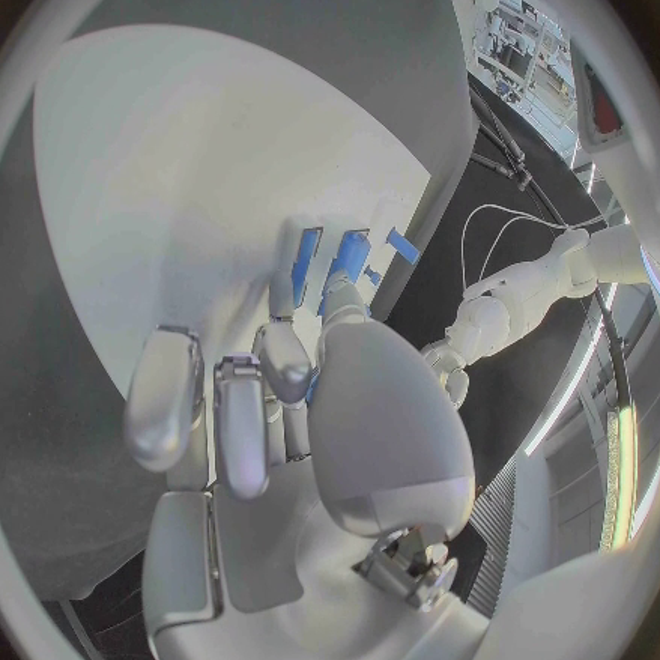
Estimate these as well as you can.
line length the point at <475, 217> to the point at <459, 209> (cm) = 6
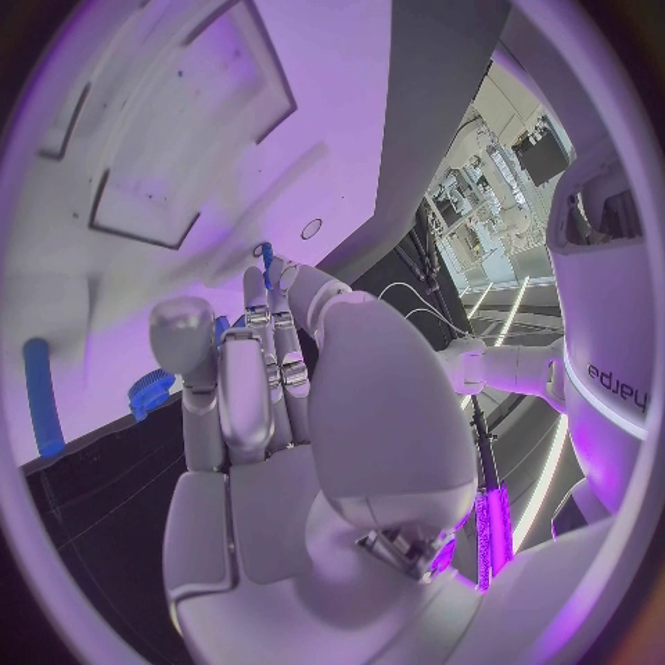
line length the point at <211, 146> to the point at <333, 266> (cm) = 29
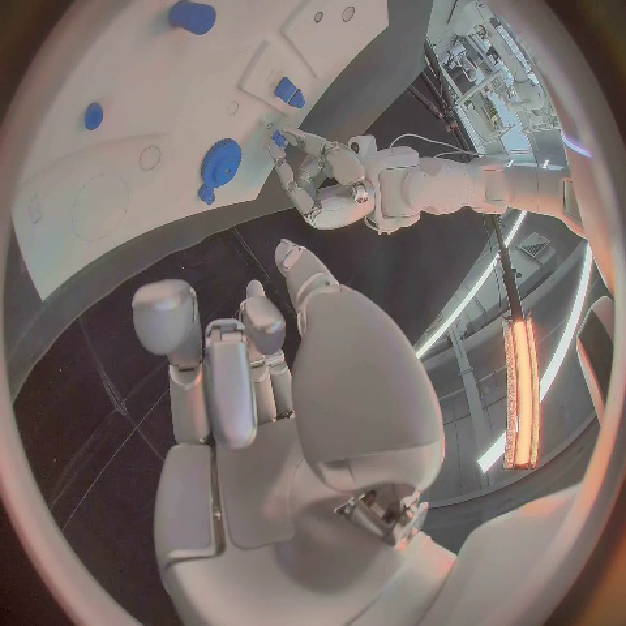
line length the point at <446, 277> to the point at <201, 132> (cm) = 121
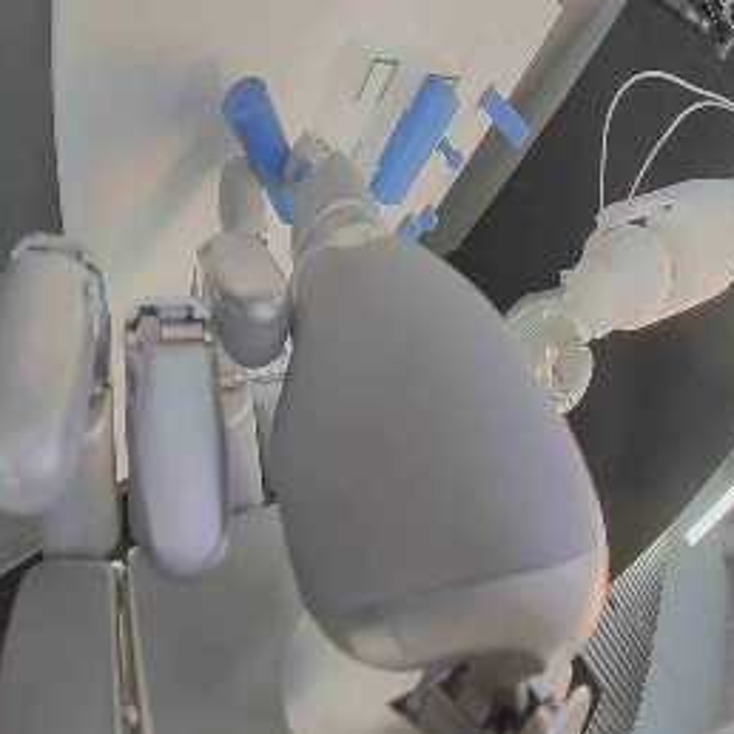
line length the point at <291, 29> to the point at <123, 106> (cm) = 6
